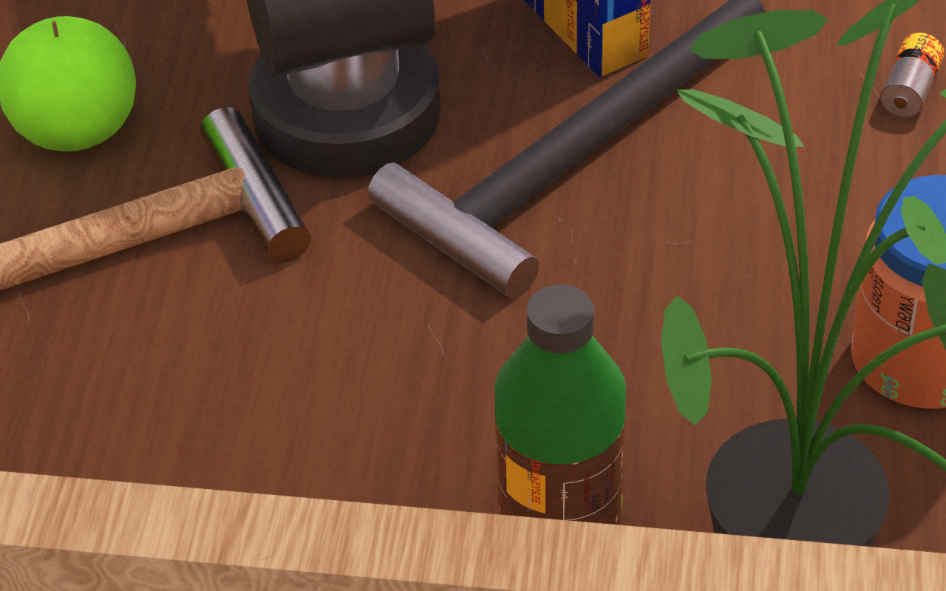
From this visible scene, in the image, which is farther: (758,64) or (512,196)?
(758,64)

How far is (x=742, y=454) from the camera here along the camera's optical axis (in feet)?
3.581

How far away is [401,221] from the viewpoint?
51.22 inches

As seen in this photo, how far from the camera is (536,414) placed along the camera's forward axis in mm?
1038

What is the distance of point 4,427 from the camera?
121.7 cm

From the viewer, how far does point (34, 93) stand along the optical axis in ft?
4.298

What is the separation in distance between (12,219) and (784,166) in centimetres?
45.0

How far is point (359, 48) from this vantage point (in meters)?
1.287

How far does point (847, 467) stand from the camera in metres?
1.084

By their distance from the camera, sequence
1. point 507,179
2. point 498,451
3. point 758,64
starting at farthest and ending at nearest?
point 758,64 → point 507,179 → point 498,451

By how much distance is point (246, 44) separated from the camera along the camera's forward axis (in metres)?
1.424

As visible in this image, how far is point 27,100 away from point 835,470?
0.523 m

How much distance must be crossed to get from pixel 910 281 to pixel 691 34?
29.4cm

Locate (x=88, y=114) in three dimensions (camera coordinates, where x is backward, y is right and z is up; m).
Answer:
(-1.318, -0.222, 0.104)

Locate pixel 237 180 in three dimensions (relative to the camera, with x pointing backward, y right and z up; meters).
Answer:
(-1.306, -0.134, 0.066)

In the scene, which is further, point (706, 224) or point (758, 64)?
point (758, 64)

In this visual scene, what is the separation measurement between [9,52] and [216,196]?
0.497 feet
